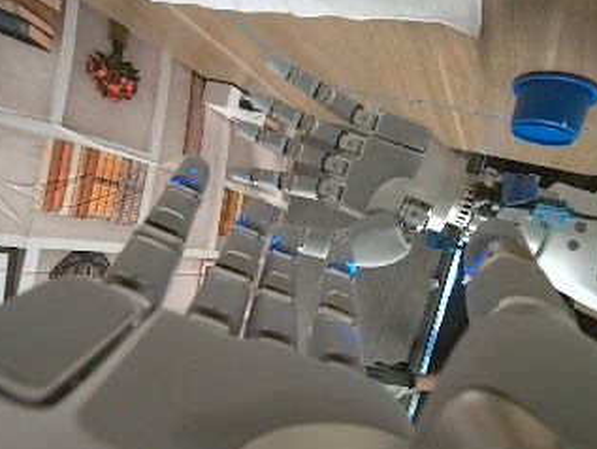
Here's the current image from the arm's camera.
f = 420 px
Query: the depth at the spot at pixel 104,33? Use a full sentence.
Result: Measured from the camera, the spot at pixel 104,33 is 64 cm away.
Query: What's the 3D distance the spot at pixel 104,33 to the spot at pixel 102,257? Use a full sentence.
Result: Taking depth into account, the spot at pixel 104,33 and the spot at pixel 102,257 are 33 cm apart.
Query: What's the depth to the spot at pixel 64,144? Use a full sentence.
Result: Looking through the camera, the spot at pixel 64,144 is about 61 cm away.
